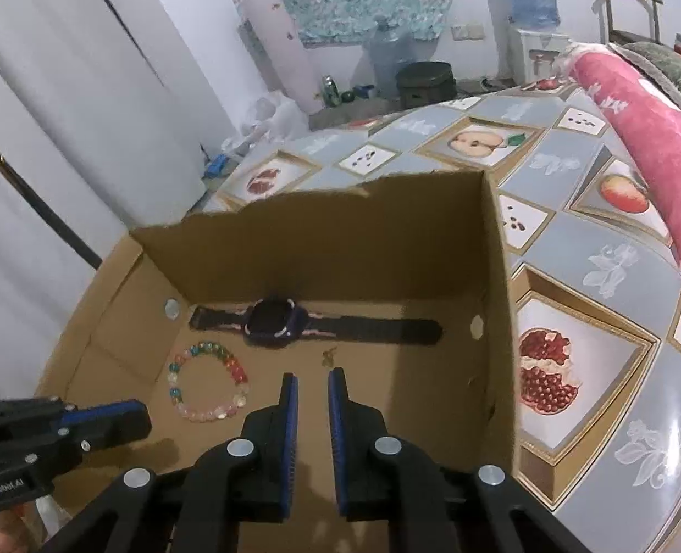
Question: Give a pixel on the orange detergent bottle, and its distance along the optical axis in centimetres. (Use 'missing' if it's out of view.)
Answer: missing

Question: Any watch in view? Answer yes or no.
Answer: Yes

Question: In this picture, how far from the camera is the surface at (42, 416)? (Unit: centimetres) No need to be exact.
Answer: 12 centimeters

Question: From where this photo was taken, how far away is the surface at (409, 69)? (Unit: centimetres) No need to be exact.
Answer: 139 centimeters

